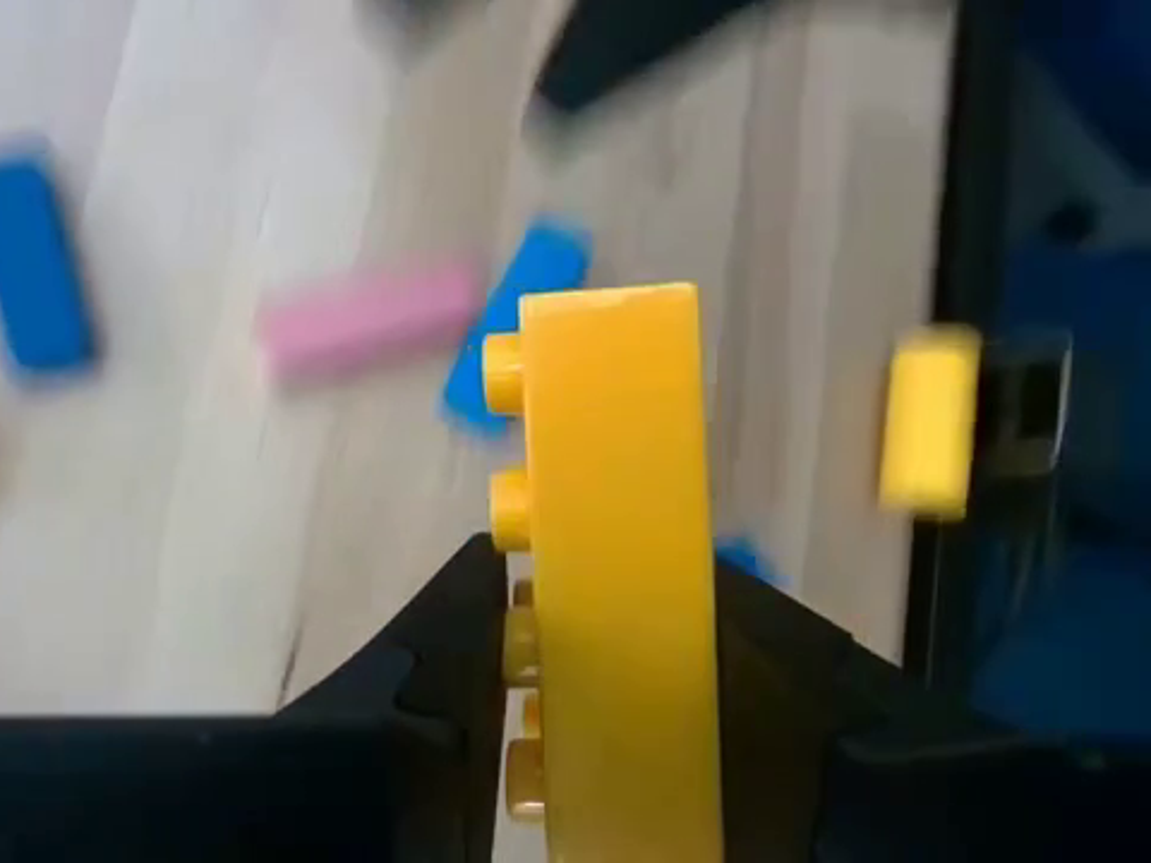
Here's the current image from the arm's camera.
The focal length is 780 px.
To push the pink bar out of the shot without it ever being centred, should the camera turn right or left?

right

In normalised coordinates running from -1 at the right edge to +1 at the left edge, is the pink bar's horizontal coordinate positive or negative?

positive

